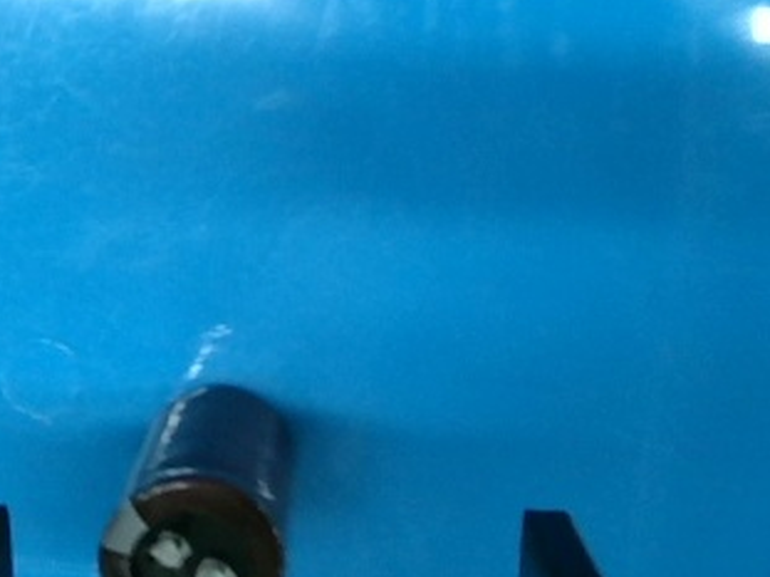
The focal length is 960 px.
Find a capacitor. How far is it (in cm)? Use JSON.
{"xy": [194, 546], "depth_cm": 15.3}
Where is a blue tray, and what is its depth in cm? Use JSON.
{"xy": [73, 13], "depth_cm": 17.8}
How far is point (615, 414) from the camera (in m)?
0.193
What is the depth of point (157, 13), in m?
0.178
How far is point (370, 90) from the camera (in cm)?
18.1
